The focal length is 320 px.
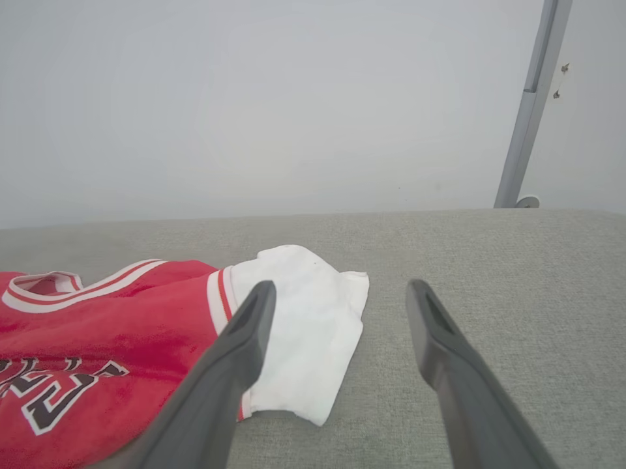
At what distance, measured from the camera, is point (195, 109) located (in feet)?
1.675

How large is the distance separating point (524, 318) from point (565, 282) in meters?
0.067

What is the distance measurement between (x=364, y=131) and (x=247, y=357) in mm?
479

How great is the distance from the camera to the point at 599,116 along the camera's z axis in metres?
0.490

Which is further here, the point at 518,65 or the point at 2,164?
the point at 2,164

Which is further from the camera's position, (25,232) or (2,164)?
(2,164)

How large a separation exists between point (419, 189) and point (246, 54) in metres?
0.346

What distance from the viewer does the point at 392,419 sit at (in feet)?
0.633

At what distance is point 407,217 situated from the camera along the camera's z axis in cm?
38.1

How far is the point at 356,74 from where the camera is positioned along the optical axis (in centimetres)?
46.5

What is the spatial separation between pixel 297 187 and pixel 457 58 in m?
0.315

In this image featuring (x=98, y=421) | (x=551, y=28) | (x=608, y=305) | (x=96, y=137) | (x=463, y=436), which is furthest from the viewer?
(x=96, y=137)

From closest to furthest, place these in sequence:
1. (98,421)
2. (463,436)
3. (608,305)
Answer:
1. (463,436)
2. (98,421)
3. (608,305)

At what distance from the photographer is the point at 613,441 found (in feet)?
0.548

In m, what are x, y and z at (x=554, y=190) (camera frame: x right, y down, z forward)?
(0.448, -0.081, 0.566)

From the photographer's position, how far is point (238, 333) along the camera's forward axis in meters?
0.085

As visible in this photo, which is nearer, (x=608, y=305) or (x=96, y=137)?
(x=608, y=305)

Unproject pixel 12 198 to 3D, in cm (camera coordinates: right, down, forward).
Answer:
(-57.1, -6.9, 62.9)

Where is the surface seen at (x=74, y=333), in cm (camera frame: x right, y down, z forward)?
(-16.3, 6.8, 22.6)

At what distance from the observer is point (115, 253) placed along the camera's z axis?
37.7 centimetres

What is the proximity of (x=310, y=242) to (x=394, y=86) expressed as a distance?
28.5 centimetres

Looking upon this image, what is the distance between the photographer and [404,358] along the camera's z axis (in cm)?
22.3

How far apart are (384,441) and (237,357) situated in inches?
5.95
